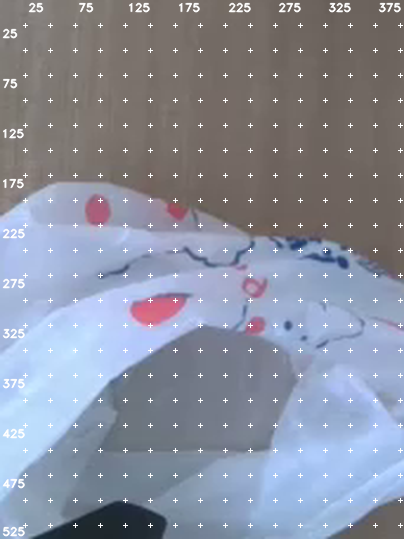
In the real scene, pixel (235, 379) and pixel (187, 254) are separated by 16 centimetres, point to point.
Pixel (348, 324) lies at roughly 41 centimetres from the camera.
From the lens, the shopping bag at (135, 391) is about 50 centimetres away.
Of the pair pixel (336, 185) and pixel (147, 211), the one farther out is pixel (336, 185).
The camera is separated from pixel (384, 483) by 53 centimetres.
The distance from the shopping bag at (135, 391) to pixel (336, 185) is 22 centimetres.
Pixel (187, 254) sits 41 centimetres from the camera.
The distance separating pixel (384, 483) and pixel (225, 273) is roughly 22 centimetres.
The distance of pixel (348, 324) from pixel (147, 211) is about 12 centimetres.
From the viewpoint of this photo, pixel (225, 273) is 39 centimetres away.
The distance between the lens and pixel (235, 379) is 55 centimetres.
